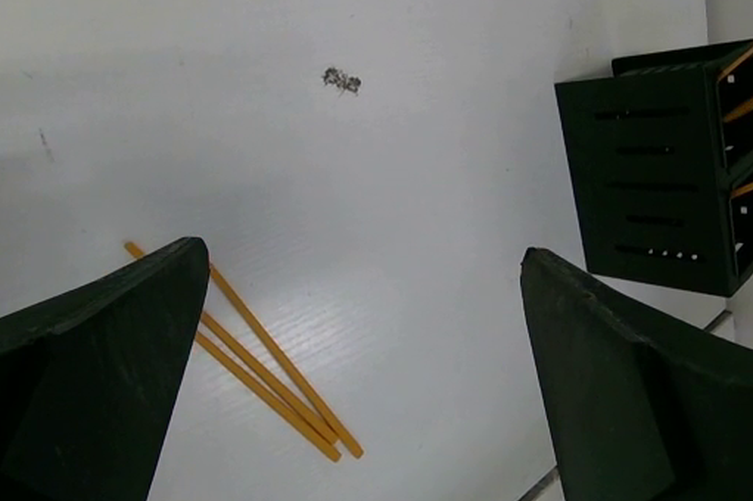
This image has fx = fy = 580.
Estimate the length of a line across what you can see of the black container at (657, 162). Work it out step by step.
Real size ≈ 21.9 cm
Edge pixels: (655, 53), (689, 289)
Size in the image = √((689 - 655)² + (289 - 53)²) = 238 px
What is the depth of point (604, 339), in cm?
9.2
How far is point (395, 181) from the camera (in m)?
0.406
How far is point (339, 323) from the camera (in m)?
0.380
